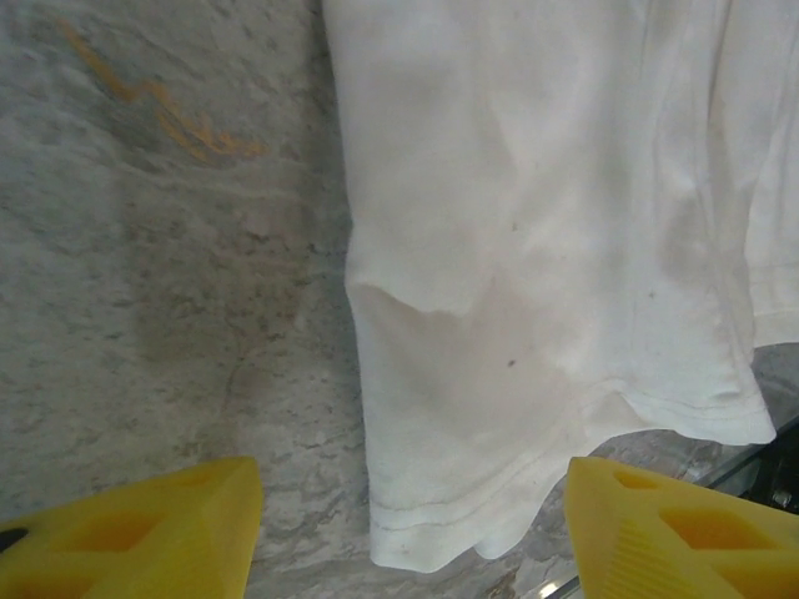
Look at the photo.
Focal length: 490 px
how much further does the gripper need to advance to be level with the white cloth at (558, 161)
Roughly 6.7 centimeters.
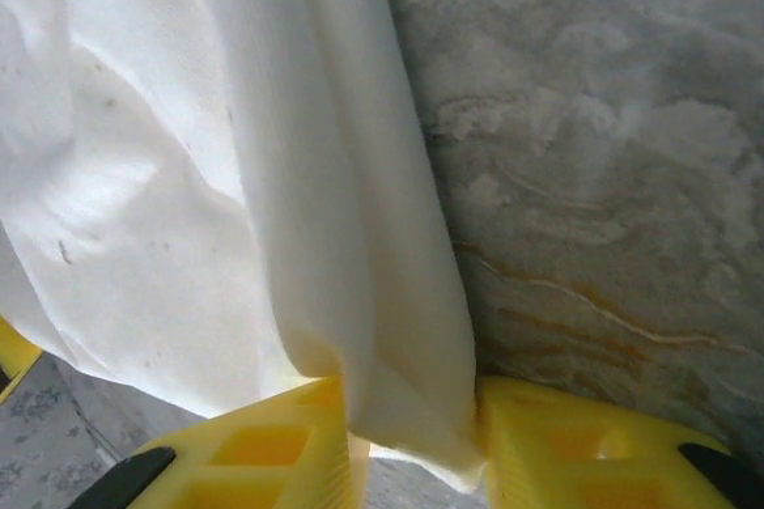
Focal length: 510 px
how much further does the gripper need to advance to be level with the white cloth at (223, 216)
Roughly 3.7 centimeters.
